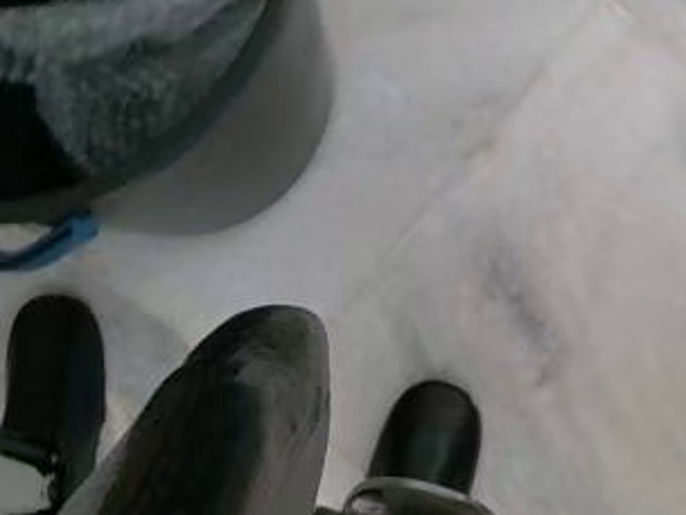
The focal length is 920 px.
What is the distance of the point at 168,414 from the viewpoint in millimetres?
72

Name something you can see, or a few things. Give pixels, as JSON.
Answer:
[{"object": "bin", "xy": [244, 120]}]

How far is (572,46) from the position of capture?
25.66 inches

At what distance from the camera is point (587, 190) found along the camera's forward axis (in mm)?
648

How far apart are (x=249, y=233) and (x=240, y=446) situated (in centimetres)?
60.8

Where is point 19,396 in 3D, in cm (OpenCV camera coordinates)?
(-21.9, 9.4, 64.2)

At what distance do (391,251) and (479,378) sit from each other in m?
0.110

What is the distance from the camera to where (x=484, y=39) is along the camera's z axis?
659 mm

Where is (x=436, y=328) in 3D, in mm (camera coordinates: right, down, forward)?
(67, 51, 657)

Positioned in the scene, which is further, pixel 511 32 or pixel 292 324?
pixel 511 32

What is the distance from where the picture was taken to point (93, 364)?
0.663 metres

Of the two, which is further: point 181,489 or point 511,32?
point 511,32

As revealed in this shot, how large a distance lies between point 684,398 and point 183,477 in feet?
2.068

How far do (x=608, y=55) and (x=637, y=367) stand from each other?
224mm

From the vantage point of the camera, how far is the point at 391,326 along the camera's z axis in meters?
0.661

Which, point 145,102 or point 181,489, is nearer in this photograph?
point 181,489

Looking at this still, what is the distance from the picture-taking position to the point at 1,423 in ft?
2.288

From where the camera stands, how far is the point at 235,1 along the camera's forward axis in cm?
56.8
